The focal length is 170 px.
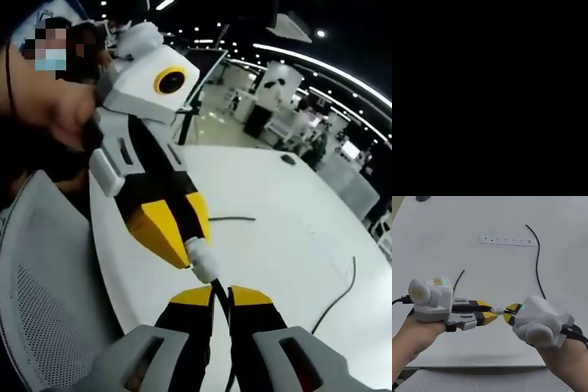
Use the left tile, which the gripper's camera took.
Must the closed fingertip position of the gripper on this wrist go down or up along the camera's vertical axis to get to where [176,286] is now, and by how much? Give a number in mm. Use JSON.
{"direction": "down", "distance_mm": 92}

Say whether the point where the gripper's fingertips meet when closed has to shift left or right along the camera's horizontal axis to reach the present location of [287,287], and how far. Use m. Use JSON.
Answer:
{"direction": "right", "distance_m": 0.188}

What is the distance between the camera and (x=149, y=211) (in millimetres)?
96

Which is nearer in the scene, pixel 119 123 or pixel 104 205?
pixel 119 123

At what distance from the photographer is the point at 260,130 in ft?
10.381

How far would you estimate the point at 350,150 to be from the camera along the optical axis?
7.241ft

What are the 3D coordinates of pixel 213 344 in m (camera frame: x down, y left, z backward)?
(0.243, -0.021, -0.205)

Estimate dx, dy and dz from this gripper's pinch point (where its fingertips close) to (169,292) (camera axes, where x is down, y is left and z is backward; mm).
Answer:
(99, 67, -140)

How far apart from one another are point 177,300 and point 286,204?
583 mm

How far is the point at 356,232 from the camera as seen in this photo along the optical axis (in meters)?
0.590

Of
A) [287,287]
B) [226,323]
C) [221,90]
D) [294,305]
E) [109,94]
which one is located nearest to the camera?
[109,94]

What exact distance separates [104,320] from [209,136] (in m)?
2.802

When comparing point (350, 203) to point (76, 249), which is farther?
point (350, 203)

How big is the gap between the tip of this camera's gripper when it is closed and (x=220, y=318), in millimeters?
192

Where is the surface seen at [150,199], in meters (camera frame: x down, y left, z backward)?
(0.002, 0.027, -0.101)

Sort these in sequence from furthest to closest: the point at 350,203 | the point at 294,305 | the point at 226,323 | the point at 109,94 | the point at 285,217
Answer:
the point at 350,203
the point at 285,217
the point at 294,305
the point at 226,323
the point at 109,94

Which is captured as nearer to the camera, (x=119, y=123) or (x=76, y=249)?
(x=119, y=123)

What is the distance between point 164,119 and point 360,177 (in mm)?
1225

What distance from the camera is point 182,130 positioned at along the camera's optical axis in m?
0.750

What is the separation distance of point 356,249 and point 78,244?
95.7cm

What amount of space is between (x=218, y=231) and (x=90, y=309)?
317mm

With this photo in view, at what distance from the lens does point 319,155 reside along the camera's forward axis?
6.480 ft

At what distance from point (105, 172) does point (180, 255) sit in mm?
67

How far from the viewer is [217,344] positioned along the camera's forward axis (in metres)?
0.206

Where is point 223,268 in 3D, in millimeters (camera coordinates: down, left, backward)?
(146, -53, -324)

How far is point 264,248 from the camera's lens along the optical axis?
0.386 metres

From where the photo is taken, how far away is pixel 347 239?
51.5cm
